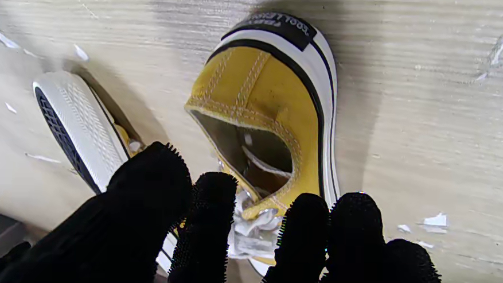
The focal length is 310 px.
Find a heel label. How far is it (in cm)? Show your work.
Position in the image: (275, 22)
Opposite edges: (238, 23), (315, 35)
Apparent span = √((315 − 238)² + (35 − 23)²) = 78 px
Real span ≈ 3.5 cm
Depth = focal length × real span / apparent span = 310 × 3.5 / 78 = 13.9 cm
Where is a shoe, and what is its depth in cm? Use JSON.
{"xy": [260, 105], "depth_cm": 12.5}
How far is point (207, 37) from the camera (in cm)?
18.0
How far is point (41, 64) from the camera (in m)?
0.266
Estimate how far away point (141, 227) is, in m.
0.072
